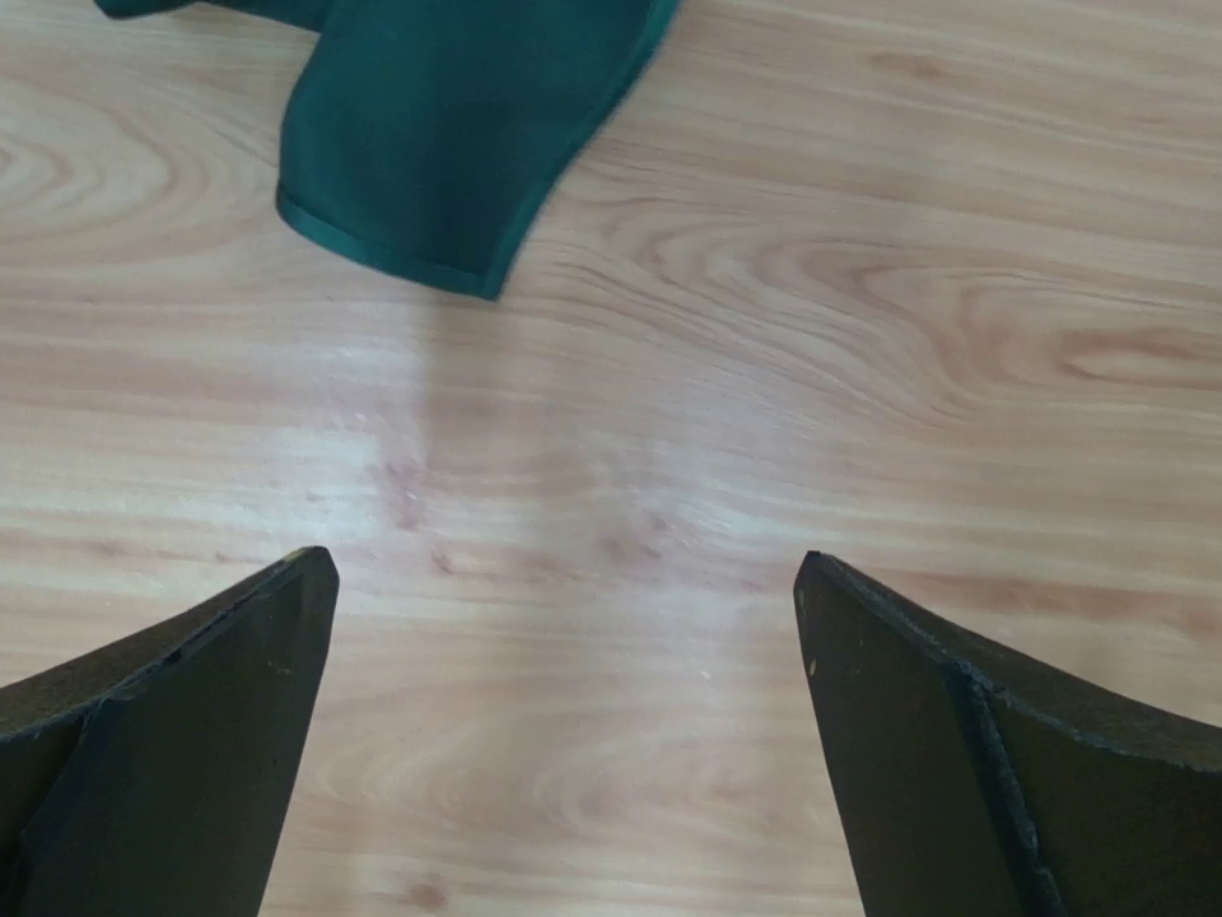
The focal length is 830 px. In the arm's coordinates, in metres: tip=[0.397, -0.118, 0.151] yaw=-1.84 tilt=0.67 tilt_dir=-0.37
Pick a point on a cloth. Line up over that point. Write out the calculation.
Cloth: pixel (458, 93)
Spot straight below the gripper: (536, 439)
Offset right in the picture ~ -0.024 m
Offset up in the picture ~ 0.107 m
Picture right, in the arm's axes = (cos(yaw), sin(yaw)) = (cos(-1.84), sin(-1.84)) = (-0.266, -0.964)
Picture up, in the arm's axes = (-sin(yaw), cos(yaw)) = (0.964, -0.266)
Move = offset right * picture right + offset up * picture up = -0.024 * (-0.266, -0.964) + 0.107 * (0.964, -0.266) = (0.110, -0.005) m
New position = tip + move = (0.397, -0.118) + (0.110, -0.005) = (0.507, -0.123) m
Length of the move = sqrt(0.110**2 + (-0.005)**2) = 0.110 m
Lined up before the move (within 0.02 m)? 0.110 >= 0.02, so no
